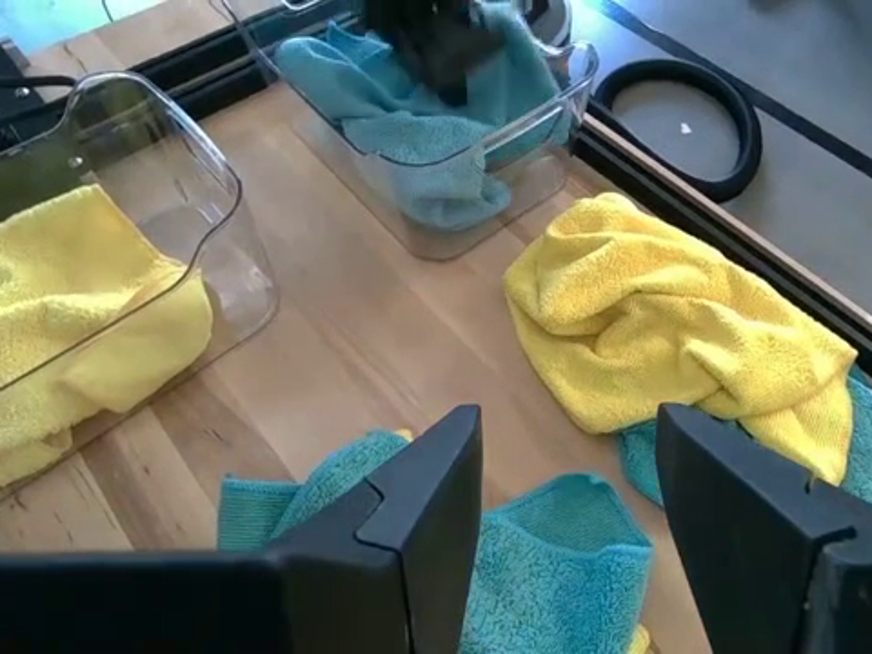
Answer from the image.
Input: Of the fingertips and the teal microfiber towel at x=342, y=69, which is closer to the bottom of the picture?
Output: The fingertips are closer to the bottom edge than the teal microfiber towel at x=342, y=69.
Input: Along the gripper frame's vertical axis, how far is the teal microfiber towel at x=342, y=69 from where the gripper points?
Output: 8.0 cm up relative to the gripper axis.
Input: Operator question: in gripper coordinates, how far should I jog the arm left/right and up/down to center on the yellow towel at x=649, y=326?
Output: Move 6.8 cm right and 7.2 cm down.
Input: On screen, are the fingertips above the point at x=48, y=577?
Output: Yep.
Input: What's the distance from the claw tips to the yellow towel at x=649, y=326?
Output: Looks like 26.6 cm.
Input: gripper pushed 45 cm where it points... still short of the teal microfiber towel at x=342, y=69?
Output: Nope.
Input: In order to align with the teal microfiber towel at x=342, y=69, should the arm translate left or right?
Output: Left, that's it.
